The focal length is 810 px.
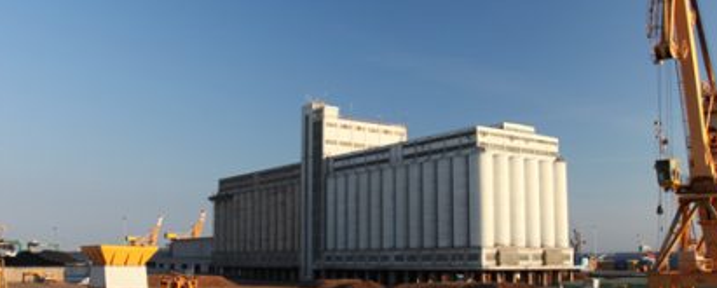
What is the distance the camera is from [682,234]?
40.7m

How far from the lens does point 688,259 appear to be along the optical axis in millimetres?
40008

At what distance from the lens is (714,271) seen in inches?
1539

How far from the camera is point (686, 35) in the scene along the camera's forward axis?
40.3 m

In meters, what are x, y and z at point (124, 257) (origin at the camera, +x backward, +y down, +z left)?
(-32.49, 4.58, 9.42)

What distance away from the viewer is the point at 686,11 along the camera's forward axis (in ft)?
133

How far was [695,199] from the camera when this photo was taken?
1617 inches

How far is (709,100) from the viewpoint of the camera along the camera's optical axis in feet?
139

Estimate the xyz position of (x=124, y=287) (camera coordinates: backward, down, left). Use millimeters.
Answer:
(-31918, 5681, 9265)

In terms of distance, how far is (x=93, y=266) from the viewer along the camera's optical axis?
33236 mm

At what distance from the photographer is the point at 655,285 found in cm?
3966
